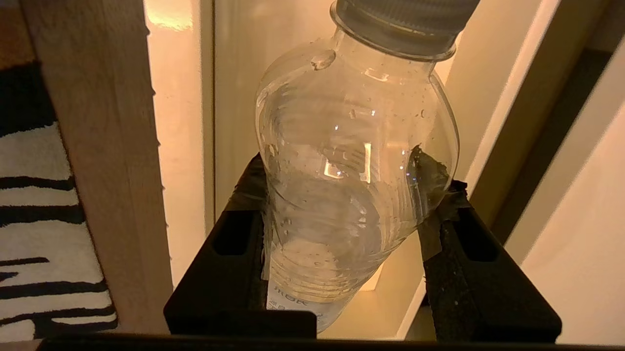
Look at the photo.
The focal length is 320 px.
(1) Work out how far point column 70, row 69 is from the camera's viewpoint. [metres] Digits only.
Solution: 0.457
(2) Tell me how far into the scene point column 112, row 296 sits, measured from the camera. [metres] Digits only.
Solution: 0.678
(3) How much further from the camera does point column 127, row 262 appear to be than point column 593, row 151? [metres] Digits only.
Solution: 0.477
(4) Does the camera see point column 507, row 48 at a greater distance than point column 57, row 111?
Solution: no
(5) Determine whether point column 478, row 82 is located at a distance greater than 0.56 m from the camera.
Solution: no
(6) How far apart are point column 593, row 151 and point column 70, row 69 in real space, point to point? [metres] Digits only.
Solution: 0.603
